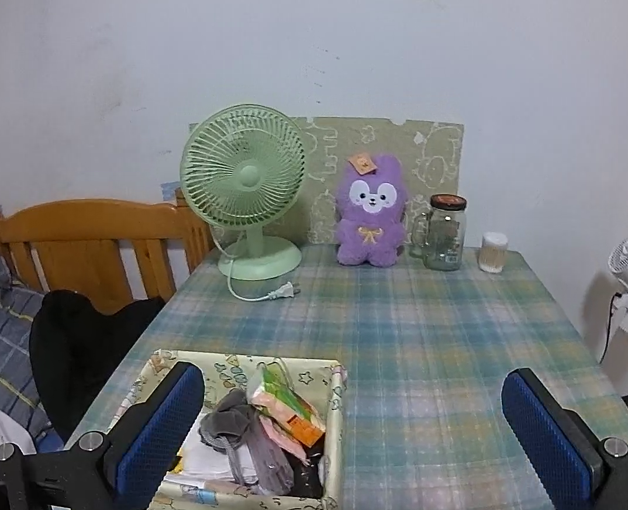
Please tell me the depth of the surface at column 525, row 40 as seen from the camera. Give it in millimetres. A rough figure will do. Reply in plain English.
561mm, roughly.
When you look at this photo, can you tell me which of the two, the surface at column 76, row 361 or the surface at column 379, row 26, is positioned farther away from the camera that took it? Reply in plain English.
My answer is the surface at column 76, row 361.
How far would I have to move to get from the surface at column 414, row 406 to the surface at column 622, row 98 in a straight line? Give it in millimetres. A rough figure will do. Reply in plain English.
About 842mm, straight-line.
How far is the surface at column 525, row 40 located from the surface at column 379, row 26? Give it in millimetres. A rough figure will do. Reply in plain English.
Roughly 314mm.
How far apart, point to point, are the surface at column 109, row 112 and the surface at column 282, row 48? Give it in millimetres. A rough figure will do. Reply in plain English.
They're about 456mm apart.
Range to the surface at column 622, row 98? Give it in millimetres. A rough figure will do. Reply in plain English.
Roughly 557mm from the viewpoint.
